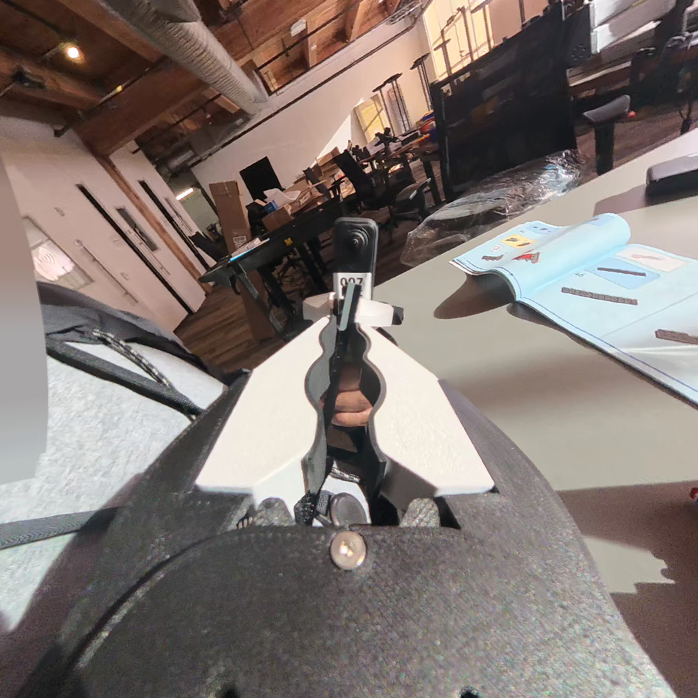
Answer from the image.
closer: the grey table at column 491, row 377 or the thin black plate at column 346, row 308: the thin black plate
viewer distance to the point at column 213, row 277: 181.9 cm
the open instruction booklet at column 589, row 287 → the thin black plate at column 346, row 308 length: 29.2 cm
